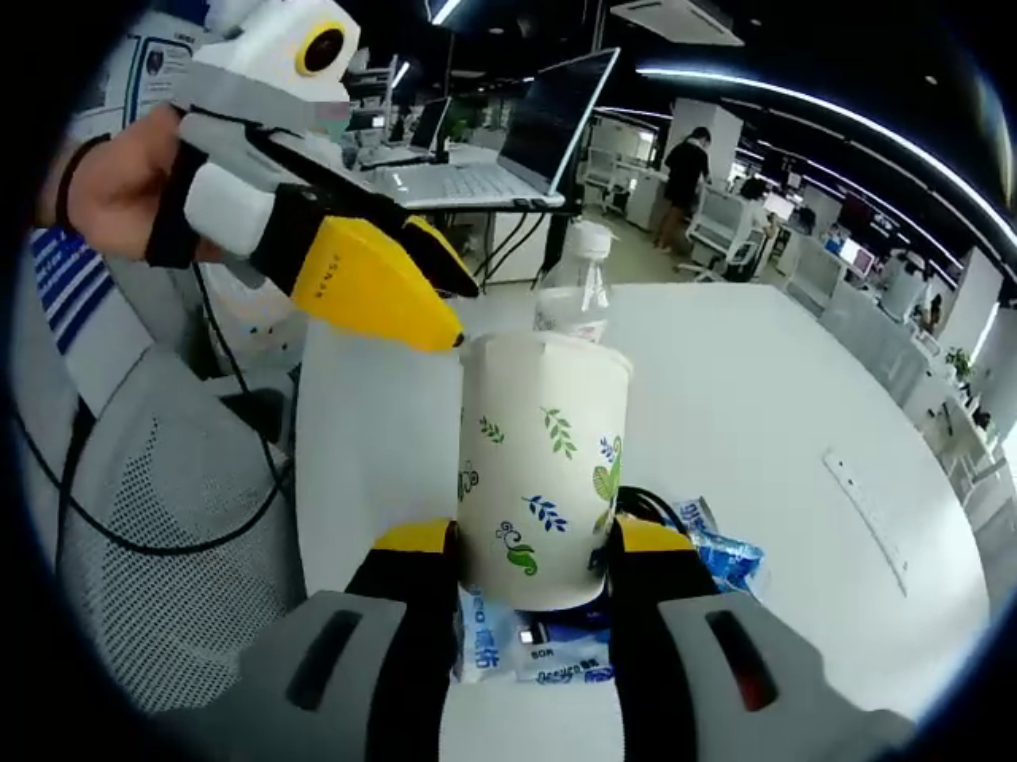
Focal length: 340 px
> Quick check: width of the white paper cup? Use a full sentence.
From the image, the width of the white paper cup is estimated at 49 millimeters.
> what depth is the white paper cup at
Use a full sentence.
The distance from the camera to the white paper cup is 86 millimeters.
